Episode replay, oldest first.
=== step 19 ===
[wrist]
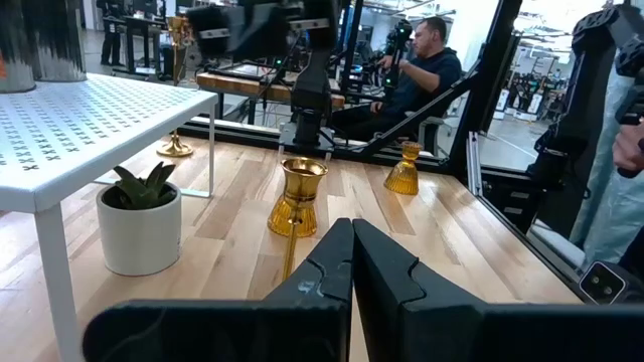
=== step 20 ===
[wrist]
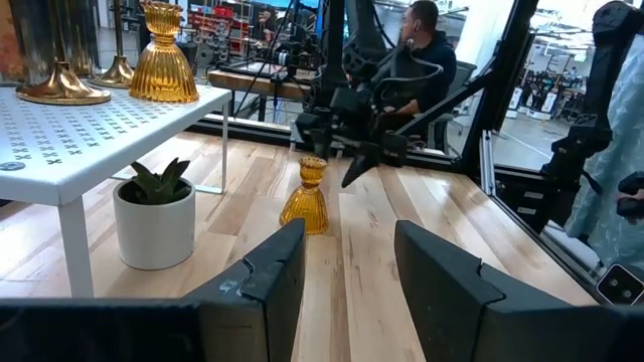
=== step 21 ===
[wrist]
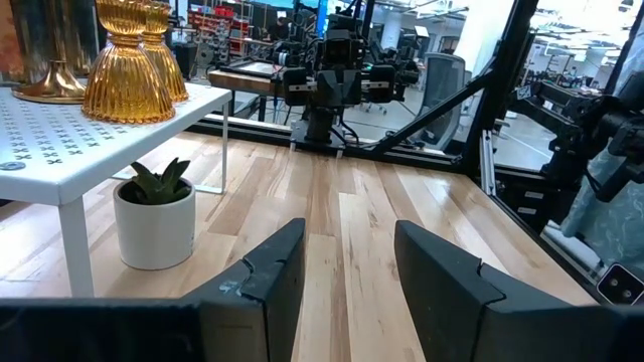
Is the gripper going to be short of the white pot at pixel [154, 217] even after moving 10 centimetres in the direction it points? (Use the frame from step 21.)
Yes
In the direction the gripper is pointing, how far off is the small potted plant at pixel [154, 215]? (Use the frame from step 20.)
Roughly 18.5 centimetres
